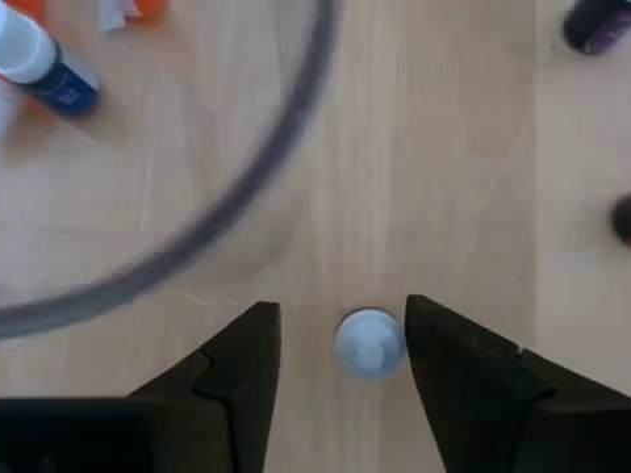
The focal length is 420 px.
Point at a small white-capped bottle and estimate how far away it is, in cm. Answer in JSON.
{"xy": [13, 45], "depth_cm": 11.6}
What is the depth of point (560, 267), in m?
0.14
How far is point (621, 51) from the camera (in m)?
0.15
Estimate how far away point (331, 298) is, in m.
0.14
